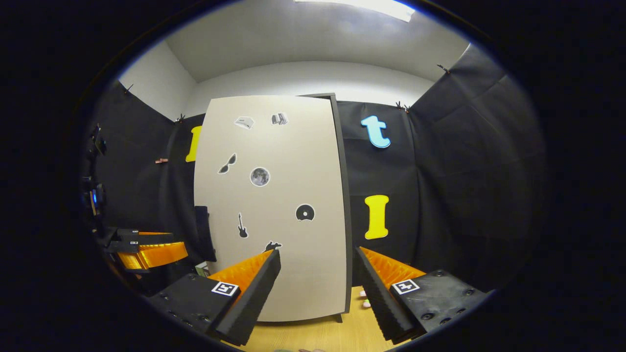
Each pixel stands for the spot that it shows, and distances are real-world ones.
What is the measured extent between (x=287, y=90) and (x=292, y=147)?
108.3 cm

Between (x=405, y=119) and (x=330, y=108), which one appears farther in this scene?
(x=405, y=119)

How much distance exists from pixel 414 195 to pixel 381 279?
102.0 centimetres

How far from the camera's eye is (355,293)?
1.889 ft

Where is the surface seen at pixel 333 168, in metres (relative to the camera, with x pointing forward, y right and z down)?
(0.361, 0.048, -0.019)

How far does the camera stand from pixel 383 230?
2.752ft

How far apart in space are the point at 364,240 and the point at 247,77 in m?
1.879

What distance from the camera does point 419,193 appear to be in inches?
34.48

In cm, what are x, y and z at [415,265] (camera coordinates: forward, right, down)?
(76.0, 73.0, 71.7)

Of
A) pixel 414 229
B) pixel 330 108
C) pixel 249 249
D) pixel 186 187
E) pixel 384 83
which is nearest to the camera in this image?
pixel 249 249

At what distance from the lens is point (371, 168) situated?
894 mm

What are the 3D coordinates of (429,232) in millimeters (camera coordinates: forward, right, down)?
(742, 749, 410)

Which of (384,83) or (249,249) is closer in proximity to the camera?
(249,249)

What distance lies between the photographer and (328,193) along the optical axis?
348 mm

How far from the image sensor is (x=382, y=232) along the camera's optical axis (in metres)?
0.835

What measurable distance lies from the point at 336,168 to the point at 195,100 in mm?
1748

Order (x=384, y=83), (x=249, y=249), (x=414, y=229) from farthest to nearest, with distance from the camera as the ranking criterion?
(x=384, y=83)
(x=414, y=229)
(x=249, y=249)

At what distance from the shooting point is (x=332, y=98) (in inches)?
16.15

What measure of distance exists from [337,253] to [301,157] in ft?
0.885

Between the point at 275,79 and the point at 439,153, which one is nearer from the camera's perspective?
the point at 439,153

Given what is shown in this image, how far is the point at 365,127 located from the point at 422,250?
3.361 ft

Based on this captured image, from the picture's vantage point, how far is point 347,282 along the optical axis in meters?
0.310

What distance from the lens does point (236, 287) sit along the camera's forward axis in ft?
0.208
